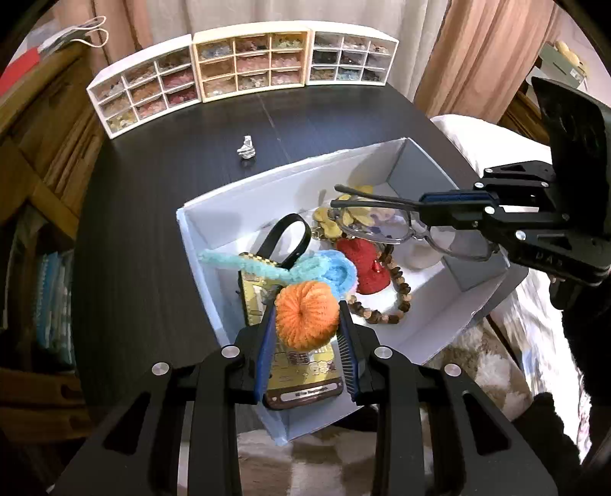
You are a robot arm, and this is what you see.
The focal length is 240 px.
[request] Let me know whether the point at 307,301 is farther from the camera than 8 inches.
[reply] nope
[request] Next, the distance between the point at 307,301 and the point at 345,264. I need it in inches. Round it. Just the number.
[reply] 2
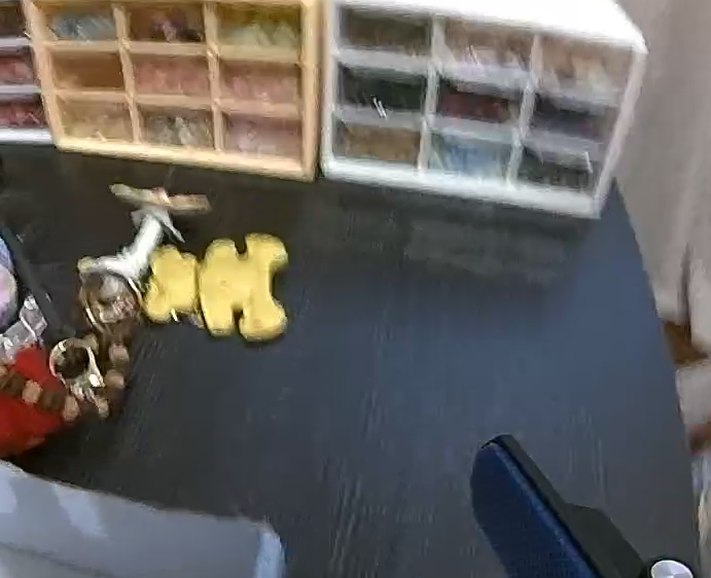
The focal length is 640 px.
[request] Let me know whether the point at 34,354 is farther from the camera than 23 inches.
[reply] nope
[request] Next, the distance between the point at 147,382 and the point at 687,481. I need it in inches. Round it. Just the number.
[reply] 10
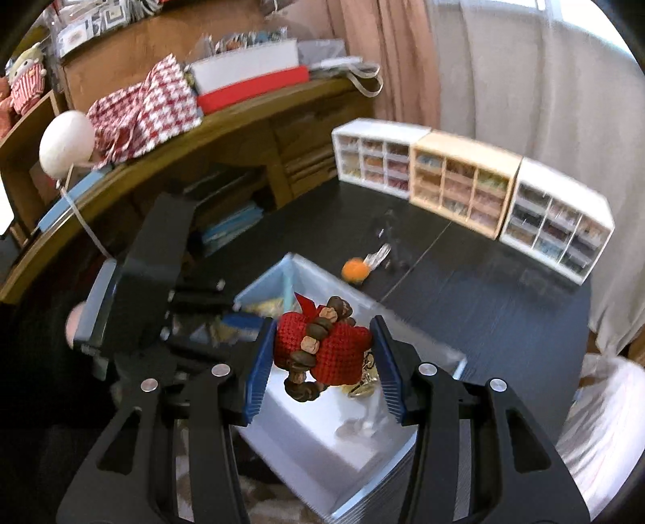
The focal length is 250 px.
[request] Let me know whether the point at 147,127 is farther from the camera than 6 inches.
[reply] yep
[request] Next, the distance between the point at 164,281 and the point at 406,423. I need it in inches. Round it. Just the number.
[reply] 5
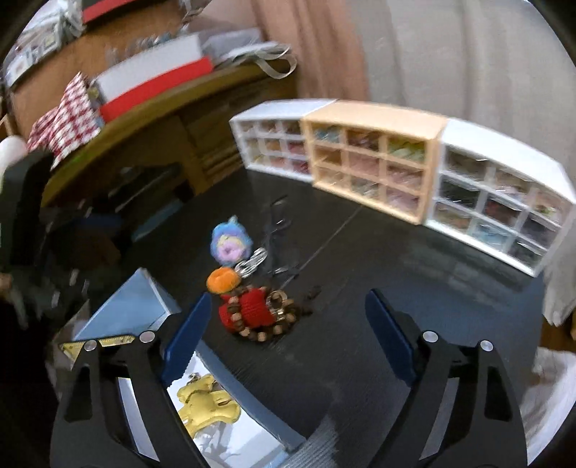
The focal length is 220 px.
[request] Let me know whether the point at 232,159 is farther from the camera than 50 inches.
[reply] nope
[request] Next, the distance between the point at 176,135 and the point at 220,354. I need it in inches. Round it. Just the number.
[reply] 19
